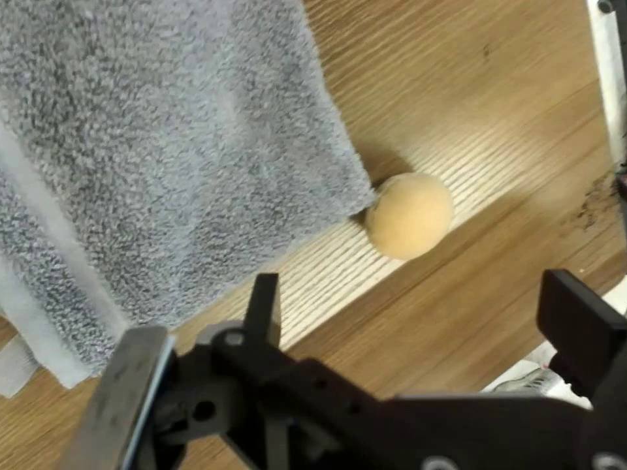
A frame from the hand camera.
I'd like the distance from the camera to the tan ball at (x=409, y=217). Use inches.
9.9

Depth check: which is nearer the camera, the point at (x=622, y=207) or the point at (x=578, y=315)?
point at (x=578, y=315)

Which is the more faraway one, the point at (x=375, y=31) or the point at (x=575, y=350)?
point at (x=375, y=31)

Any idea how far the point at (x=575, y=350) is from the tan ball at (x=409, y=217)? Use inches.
4.8

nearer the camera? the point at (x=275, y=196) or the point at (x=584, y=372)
point at (x=584, y=372)

